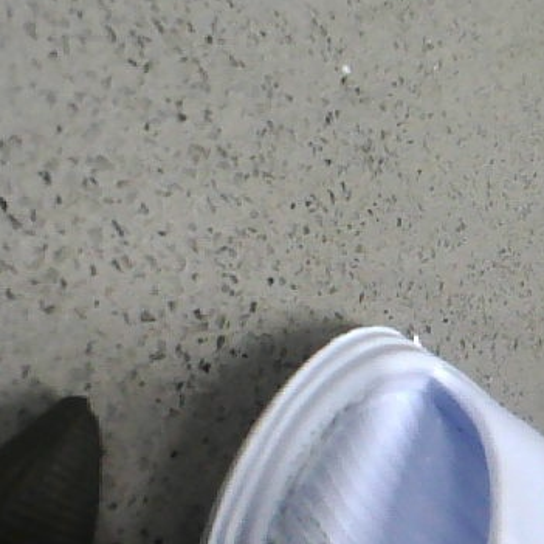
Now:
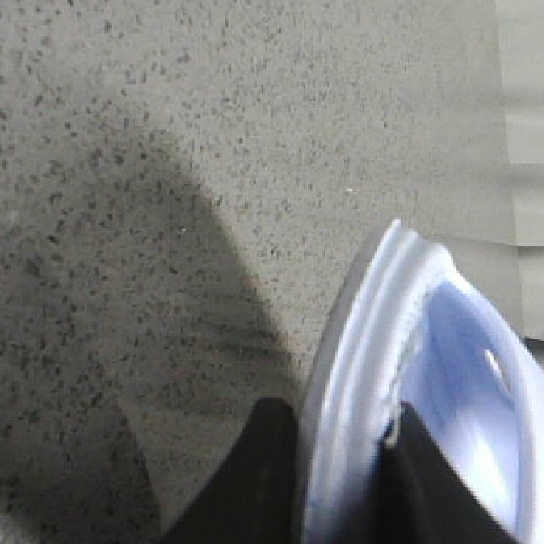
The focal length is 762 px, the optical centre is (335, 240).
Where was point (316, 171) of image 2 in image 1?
out of view
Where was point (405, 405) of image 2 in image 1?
moved
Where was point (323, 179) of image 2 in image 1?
out of view
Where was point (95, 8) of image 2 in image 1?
[387, 210]
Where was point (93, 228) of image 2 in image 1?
hidden
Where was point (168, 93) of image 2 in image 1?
[454, 261]
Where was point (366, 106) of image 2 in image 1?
out of view
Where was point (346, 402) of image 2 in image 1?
moved
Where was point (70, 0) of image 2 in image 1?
[368, 211]
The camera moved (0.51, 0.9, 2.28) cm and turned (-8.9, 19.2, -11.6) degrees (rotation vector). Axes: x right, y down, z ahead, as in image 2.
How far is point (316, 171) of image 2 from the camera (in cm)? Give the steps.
Same point in image 1: out of view, so can't triangulate
Depth ~ 30.4 cm
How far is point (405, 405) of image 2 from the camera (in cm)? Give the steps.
Same point in image 1: it moved, so can't triangulate
Depth ~ 11.1 cm
